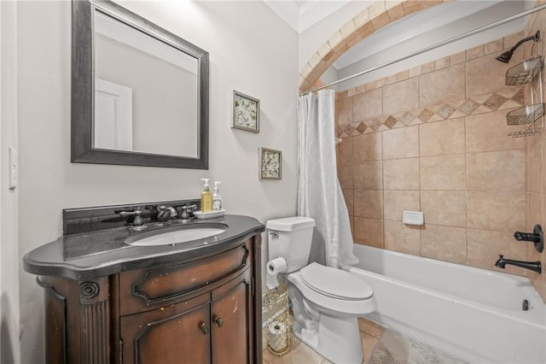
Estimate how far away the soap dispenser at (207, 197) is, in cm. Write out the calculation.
Edge pixels: (206, 178), (206, 212)
True span ≈ 19.5 cm
Span in pixels = 212 - 178 = 34 px
Focal length ≈ 220 px
Depth = focal length · true span / span in pixels = 220 · 19.5 / 34 = 126.2 cm
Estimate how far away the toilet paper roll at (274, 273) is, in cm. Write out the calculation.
Edge pixels: (276, 257), (276, 287)
True span ≈ 20.8 cm
Span in pixels = 287 - 257 = 30 px
Depth = focal length · true span / span in pixels = 220 · 20.8 / 30 = 152.5 cm
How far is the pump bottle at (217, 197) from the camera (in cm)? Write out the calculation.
Edge pixels: (217, 181), (217, 210)
True span ≈ 17.7 cm
Span in pixels = 210 - 181 = 29 px
Depth = focal length · true span / span in pixels = 220 · 17.7 / 29 = 134.3 cm
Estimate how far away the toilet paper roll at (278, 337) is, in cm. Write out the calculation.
Edge pixels: (278, 321), (278, 354)
True span ≈ 21.8 cm
Span in pixels = 354 - 321 = 33 px
Depth = focal length · true span / span in pixels = 220 · 21.8 / 33 = 145.3 cm
